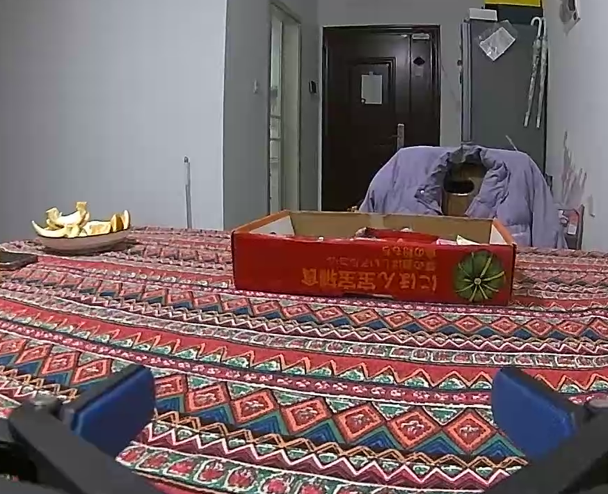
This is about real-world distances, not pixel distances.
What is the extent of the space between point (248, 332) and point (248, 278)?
5.56 inches

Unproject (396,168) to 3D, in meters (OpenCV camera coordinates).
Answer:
(0.287, -0.245, 1.592)

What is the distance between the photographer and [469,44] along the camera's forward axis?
304.1 cm

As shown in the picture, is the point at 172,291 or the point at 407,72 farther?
the point at 407,72

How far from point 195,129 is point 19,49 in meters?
1.788

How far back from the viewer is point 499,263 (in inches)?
20.99

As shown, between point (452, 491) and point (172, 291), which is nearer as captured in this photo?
point (452, 491)

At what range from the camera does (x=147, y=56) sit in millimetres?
3153

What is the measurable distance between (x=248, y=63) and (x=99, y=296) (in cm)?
312.9

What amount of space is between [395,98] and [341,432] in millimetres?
4984

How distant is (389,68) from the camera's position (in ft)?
16.099

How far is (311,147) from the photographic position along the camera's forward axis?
16.366 ft

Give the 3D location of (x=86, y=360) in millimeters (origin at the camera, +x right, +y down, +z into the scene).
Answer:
(-183, 94, 400)

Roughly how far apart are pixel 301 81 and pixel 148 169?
196.9cm

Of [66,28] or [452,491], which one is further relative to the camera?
[66,28]

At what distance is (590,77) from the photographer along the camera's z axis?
189.8cm

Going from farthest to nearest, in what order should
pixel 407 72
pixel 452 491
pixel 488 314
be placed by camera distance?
pixel 407 72 > pixel 488 314 > pixel 452 491

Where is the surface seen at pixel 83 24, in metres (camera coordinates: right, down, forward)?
(-1.602, -1.591, 3.238)

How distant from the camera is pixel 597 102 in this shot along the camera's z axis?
183.2 centimetres

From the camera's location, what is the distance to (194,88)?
3.112m

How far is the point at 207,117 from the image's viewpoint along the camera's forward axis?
312.9 cm

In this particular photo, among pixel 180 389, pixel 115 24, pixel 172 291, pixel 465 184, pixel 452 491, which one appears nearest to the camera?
pixel 452 491

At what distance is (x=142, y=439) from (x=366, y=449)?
0.444ft
